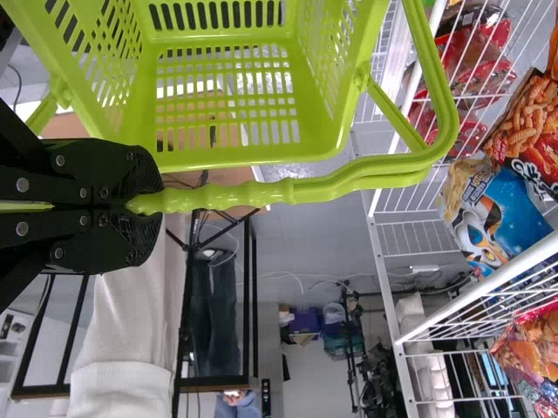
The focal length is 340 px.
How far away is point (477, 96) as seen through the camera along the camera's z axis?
1.565 ft

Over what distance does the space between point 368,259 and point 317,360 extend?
196.1 cm

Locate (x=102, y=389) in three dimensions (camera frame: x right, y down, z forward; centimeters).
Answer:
(-51.5, 54.1, 99.3)

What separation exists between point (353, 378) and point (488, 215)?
326.7cm

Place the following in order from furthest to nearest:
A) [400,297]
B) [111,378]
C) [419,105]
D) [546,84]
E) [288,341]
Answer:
[288,341] → [400,297] → [111,378] → [419,105] → [546,84]

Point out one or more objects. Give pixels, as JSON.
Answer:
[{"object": "lime green basket", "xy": [227, 158]}]

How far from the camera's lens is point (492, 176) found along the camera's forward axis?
552 millimetres

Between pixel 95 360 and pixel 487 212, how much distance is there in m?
1.096

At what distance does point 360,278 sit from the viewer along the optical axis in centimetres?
313.6

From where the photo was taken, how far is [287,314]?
3.842 metres

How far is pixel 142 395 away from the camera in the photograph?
107.1cm

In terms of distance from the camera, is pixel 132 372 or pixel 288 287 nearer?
pixel 132 372

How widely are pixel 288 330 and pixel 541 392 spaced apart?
12.099ft

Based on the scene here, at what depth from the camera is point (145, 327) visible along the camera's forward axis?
1145 mm

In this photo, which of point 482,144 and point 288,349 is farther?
point 288,349

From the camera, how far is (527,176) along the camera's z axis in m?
0.500

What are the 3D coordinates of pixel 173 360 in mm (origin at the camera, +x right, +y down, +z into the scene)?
(-385, 566, 1244)

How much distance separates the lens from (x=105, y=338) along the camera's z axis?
3.476ft
